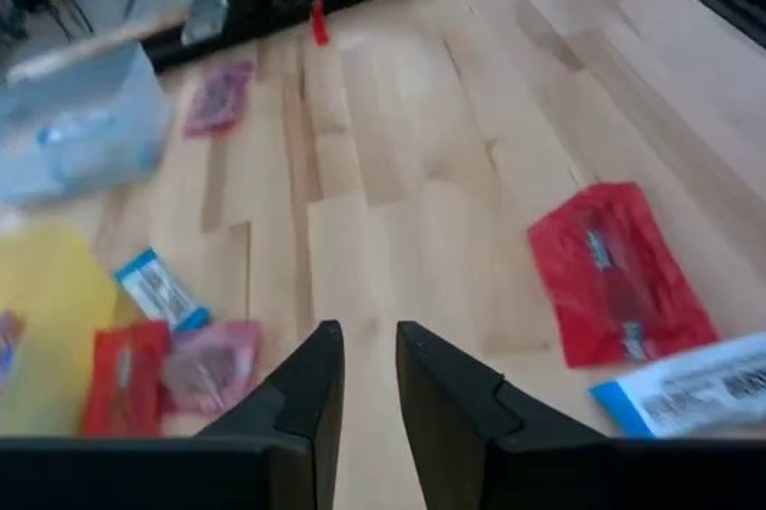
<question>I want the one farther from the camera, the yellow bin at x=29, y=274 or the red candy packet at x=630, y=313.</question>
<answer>The yellow bin lies farther out.</answer>
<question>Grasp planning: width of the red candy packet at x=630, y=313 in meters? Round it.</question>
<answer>Maybe 0.06 meters.</answer>
